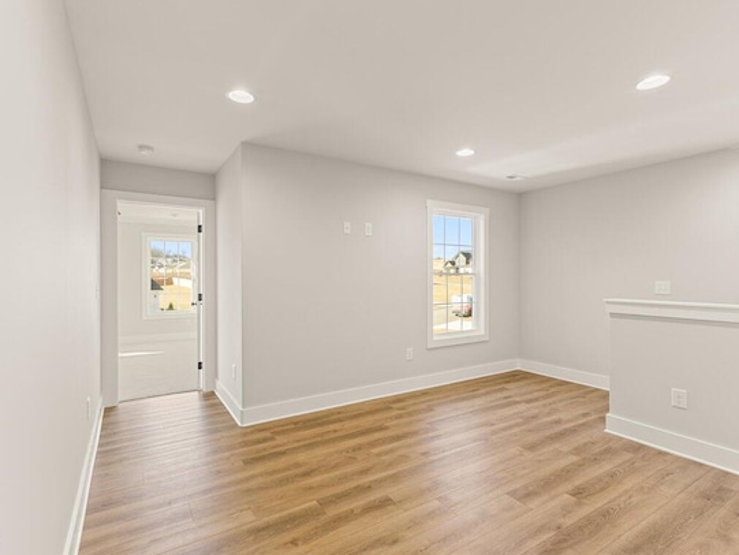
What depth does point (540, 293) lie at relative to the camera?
17.6 feet

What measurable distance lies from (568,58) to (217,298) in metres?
3.81

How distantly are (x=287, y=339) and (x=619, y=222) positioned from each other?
12.6 feet

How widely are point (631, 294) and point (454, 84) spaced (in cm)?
333

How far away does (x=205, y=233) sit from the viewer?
172 inches

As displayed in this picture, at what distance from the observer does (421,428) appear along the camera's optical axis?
11.1 feet

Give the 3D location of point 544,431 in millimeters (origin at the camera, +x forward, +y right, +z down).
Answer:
(3330, 1436, 1264)

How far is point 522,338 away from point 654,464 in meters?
2.83

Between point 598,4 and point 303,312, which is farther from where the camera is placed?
point 303,312

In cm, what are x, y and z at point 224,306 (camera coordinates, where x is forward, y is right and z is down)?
(411, -150, 30)

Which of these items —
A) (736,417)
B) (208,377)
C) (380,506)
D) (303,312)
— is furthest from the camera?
(208,377)

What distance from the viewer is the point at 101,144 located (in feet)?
11.2

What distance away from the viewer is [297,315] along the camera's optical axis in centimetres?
372

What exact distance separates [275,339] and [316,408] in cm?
79

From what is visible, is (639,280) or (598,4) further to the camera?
(639,280)

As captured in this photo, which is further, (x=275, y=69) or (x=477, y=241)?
(x=477, y=241)

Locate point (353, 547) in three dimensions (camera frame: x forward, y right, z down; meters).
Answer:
(1.91, -0.08, 1.28)

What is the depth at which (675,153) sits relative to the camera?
3.89 metres

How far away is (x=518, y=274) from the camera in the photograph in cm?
564

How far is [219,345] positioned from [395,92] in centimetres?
320

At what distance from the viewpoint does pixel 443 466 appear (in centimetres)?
270

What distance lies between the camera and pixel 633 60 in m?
2.19

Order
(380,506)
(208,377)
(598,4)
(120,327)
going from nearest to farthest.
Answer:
(598,4)
(380,506)
(208,377)
(120,327)
